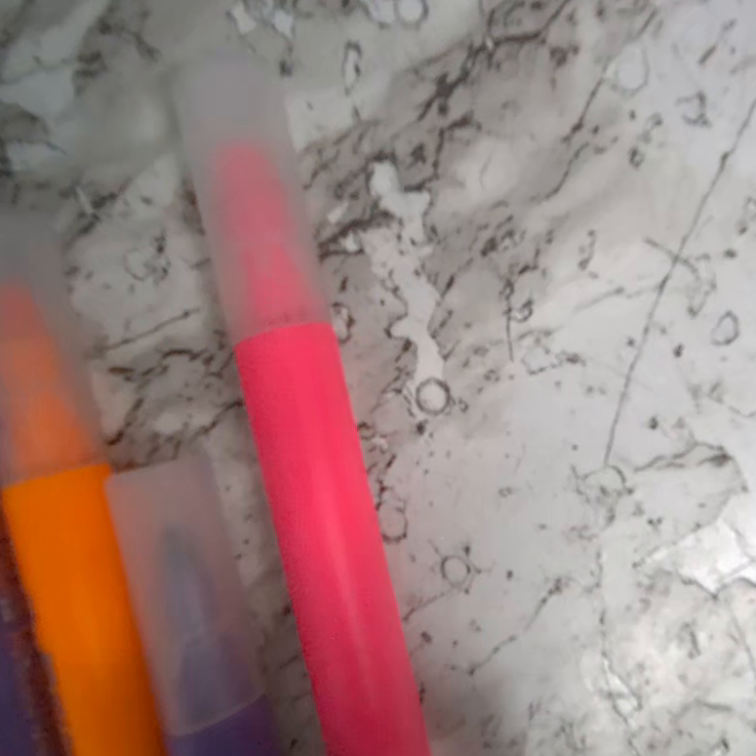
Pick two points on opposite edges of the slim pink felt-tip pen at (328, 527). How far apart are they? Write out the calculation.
Real span ≈ 1.5 cm
Edge pixels: (277, 539), (377, 516)
Span in the image = √((377 - 277)² + (539 - 516)²) = 103 px
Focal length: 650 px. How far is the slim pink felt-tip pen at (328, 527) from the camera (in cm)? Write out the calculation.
Depth = focal length × real span / span in the image = 650 × 1.5 / 103 = 9.5 cm
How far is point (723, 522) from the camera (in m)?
0.107
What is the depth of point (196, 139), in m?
0.101
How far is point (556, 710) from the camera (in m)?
0.108
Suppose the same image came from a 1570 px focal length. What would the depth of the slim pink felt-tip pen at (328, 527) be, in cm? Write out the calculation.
Depth = focal length × real span / span in the image = 1570 × 1.5 / 103 = 22.9 cm
